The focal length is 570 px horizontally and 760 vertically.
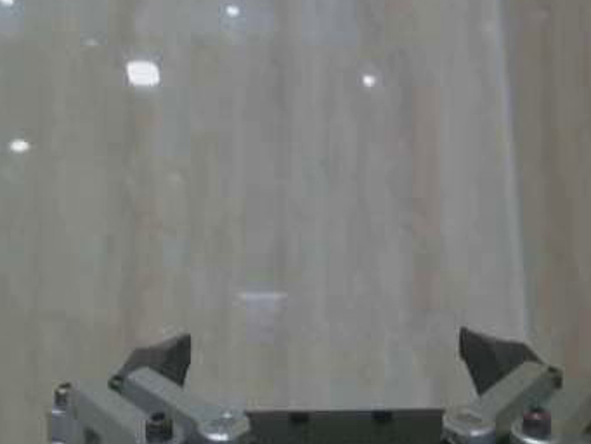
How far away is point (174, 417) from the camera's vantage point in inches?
5.29

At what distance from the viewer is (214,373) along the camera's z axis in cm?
38.0

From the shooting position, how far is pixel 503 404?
136mm

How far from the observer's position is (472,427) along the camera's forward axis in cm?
12.9

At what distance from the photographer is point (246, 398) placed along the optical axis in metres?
0.38

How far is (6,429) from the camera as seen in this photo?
0.36 metres
